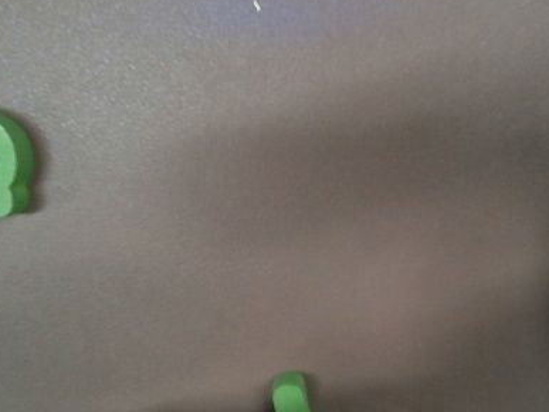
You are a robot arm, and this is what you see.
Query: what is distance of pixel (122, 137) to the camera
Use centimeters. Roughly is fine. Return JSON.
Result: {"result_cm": 14}
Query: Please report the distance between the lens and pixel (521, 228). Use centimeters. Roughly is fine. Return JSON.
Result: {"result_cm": 13}
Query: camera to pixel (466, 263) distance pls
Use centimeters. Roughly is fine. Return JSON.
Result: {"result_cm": 13}
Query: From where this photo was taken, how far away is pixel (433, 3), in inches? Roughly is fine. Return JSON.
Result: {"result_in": 5}
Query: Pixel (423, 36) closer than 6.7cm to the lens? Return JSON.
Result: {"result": false}
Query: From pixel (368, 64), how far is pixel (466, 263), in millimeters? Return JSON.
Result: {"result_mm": 54}
